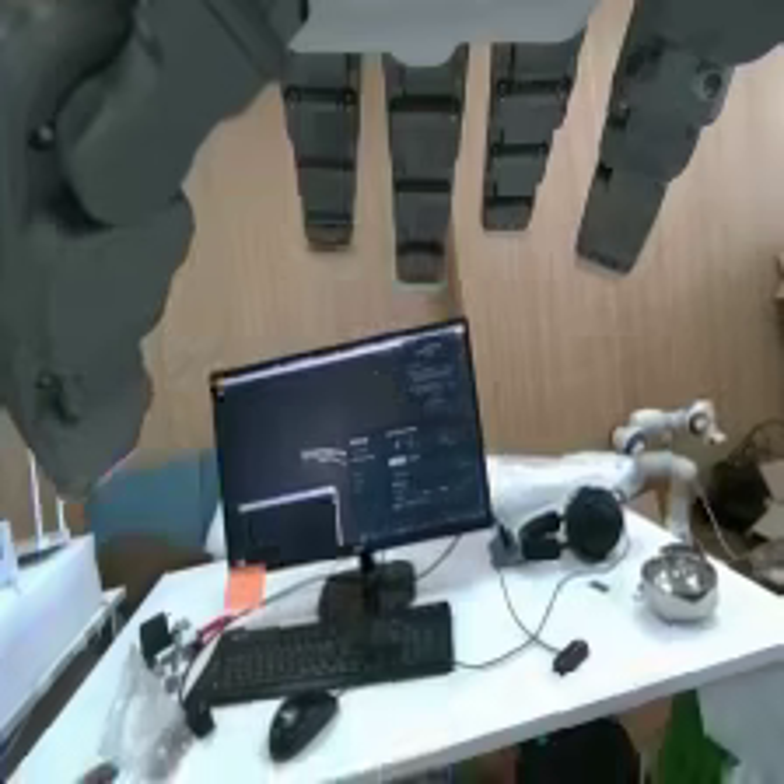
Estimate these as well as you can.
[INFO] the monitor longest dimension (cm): 53
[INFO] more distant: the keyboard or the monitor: monitor
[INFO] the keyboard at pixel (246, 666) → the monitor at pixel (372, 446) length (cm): 38
